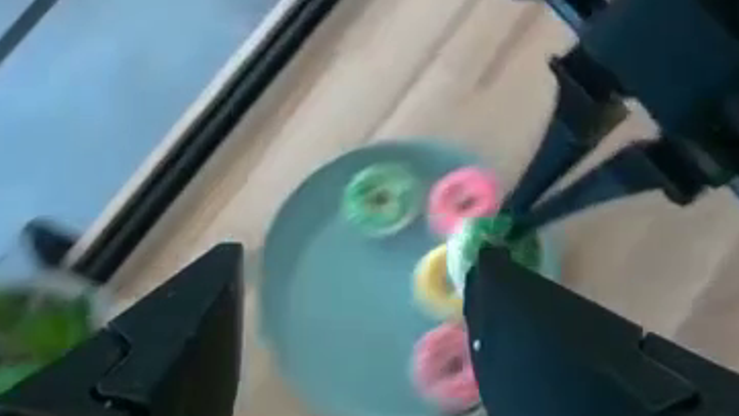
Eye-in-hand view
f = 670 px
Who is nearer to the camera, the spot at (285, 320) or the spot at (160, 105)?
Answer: spot at (285, 320)
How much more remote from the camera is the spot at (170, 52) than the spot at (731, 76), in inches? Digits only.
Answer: 56.3
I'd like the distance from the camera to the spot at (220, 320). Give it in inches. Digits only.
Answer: 3.3
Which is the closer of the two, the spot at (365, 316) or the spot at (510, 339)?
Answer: spot at (510, 339)
